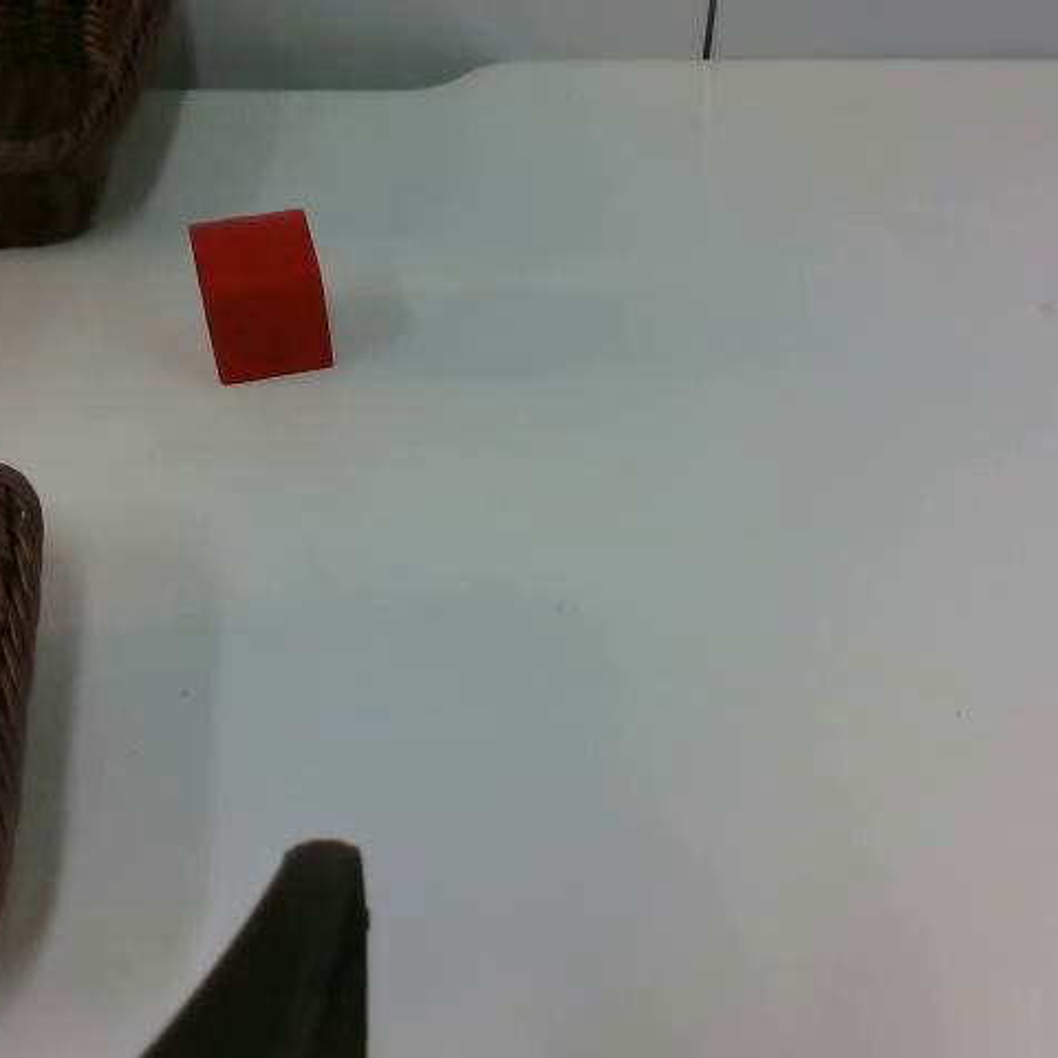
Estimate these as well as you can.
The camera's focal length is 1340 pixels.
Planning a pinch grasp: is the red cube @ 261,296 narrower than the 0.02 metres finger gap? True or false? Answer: False.
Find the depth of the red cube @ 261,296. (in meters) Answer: 0.533 metres.
